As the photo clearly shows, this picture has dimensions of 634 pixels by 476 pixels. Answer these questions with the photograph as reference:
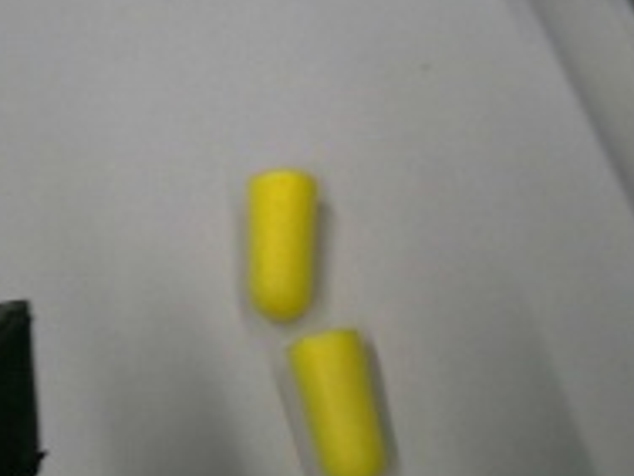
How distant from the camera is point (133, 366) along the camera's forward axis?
126 mm

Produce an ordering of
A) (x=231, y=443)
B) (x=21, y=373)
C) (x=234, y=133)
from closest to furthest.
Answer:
(x=21, y=373)
(x=231, y=443)
(x=234, y=133)

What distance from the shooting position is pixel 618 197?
0.449 feet

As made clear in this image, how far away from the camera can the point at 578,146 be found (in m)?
0.141

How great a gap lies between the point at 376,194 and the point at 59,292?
61mm

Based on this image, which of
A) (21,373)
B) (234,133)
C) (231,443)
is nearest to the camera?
(21,373)

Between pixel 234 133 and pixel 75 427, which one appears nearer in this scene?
pixel 75 427

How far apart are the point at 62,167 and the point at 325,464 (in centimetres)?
7.5

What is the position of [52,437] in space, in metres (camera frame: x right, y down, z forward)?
(-0.045, 0.034, 0.121)

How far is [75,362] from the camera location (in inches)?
4.96

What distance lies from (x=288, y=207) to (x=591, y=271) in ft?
0.181

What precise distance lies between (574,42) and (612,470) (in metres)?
0.082

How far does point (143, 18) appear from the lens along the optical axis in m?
0.152

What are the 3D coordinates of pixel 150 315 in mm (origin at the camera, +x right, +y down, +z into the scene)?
(-30, 14, 129)

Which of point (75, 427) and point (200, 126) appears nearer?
point (75, 427)

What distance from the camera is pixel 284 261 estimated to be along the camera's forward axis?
12.1cm

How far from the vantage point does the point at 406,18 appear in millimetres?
151

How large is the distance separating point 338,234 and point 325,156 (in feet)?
0.052

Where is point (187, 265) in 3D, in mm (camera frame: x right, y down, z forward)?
(-24, 5, 132)

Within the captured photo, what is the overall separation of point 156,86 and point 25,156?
2.9 cm

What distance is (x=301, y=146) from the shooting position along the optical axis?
141 mm

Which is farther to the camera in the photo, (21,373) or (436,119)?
(436,119)

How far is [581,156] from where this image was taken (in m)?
0.140
